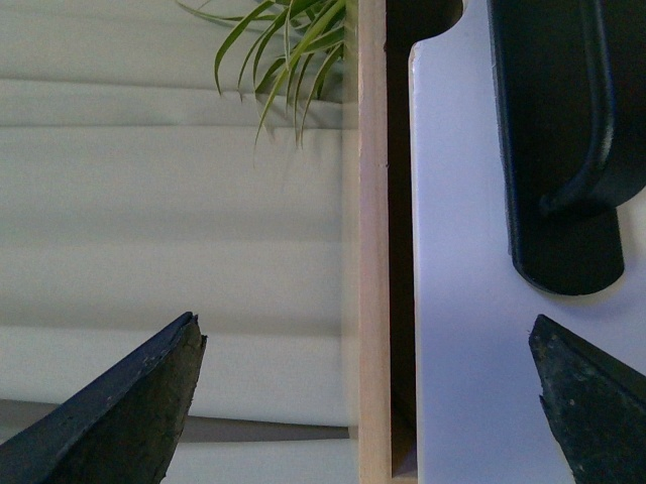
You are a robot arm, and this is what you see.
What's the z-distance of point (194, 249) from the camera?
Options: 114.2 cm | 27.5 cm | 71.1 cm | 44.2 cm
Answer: 44.2 cm
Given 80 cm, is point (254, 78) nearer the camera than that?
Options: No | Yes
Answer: Yes
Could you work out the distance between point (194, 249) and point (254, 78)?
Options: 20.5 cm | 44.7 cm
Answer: 20.5 cm
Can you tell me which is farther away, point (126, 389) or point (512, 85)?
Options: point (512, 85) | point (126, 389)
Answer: point (512, 85)
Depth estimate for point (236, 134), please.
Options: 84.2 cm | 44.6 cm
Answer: 44.6 cm
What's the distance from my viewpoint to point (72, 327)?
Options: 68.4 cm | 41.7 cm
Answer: 41.7 cm
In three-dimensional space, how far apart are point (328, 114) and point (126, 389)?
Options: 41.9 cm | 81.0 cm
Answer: 41.9 cm
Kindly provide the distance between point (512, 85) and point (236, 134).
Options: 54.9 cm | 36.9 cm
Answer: 36.9 cm
